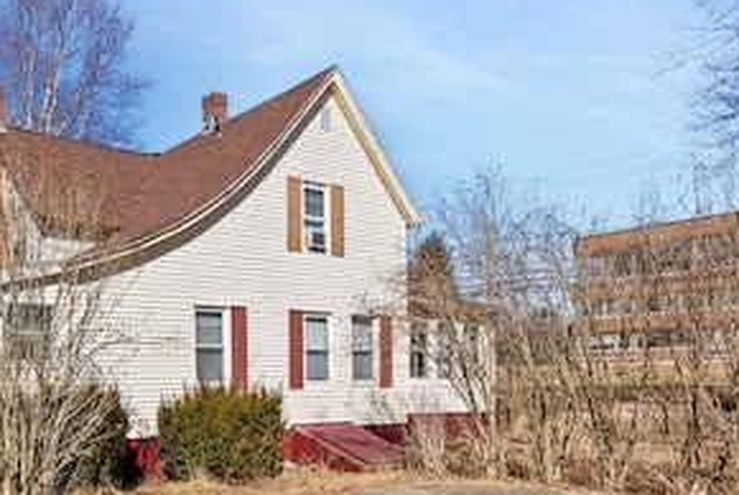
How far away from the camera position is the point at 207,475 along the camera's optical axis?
44.7 ft

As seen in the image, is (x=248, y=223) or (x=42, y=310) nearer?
(x=42, y=310)

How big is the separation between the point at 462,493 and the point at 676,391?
288cm

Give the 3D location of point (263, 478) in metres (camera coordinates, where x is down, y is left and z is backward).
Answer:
(3.38, 1.58, -13.81)

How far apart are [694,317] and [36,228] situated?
7.36 metres

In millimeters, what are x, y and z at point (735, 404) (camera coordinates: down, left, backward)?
(1696, -3936, -10679)

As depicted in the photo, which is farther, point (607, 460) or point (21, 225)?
point (607, 460)

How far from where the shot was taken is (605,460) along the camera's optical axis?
40.6 ft

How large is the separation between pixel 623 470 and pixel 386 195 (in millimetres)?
8609

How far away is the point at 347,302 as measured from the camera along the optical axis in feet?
59.7

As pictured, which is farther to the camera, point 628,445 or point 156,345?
point 156,345

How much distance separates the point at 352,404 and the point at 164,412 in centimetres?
479

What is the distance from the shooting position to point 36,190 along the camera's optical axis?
33.5 feet

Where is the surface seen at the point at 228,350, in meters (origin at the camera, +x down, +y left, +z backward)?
(1.78, 2.47, -16.16)

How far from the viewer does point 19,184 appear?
10.1 meters

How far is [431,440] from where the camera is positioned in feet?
47.9

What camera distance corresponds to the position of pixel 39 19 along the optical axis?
28773 millimetres

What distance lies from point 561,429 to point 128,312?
6.79m

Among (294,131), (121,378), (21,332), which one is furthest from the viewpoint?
(294,131)

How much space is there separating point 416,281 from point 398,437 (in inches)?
151

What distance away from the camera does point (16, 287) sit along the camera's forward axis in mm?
9331

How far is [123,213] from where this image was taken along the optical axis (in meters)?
16.9

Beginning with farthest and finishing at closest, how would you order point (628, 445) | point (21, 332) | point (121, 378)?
point (121, 378)
point (628, 445)
point (21, 332)
